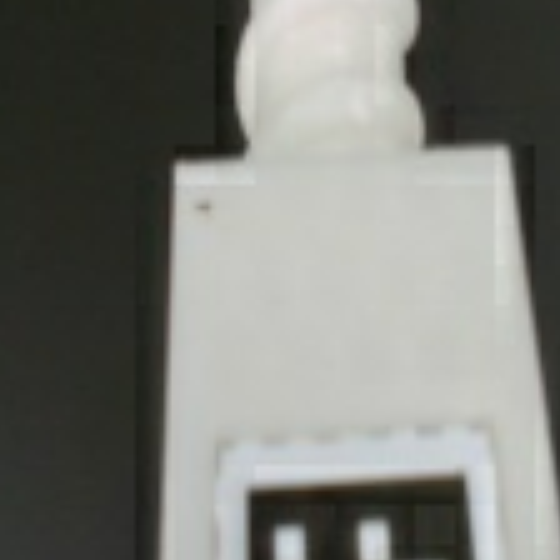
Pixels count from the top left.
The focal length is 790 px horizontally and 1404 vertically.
In camera coordinates, the point at [152, 287] has a depth of 0.21 m.
The point at [427, 77] has a depth from the camera of 0.20 m.
Looking at the point at [2, 2] and the point at [432, 92], the one further back is the point at [2, 2].
The actual distance between the point at [62, 417] and the point at [152, 287] is close to 0.03 m.
The point at [87, 52] lies at roughly 0.22 m from the camera.
The image puts the point at [62, 417] at a depth of 0.21 m.
The camera is separated from the point at [152, 412] by 0.20 m.
